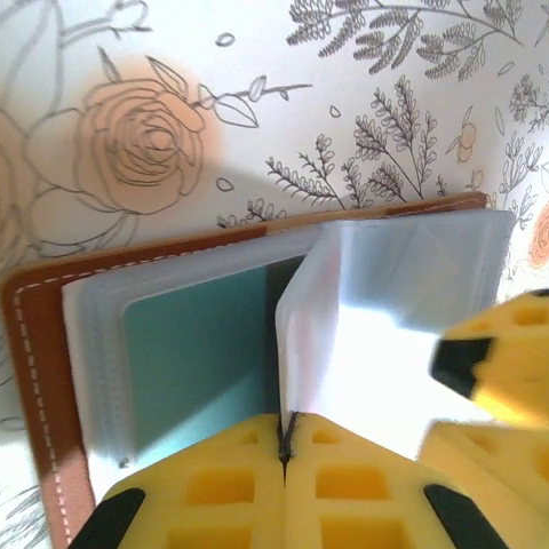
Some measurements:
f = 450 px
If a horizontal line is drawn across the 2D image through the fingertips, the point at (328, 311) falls above it.
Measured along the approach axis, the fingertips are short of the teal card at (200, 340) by 17 millimeters.
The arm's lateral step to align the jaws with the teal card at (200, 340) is 19 millimeters left.
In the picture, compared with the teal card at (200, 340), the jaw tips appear lower.
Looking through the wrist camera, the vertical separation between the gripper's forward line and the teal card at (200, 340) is 13 millimeters up.
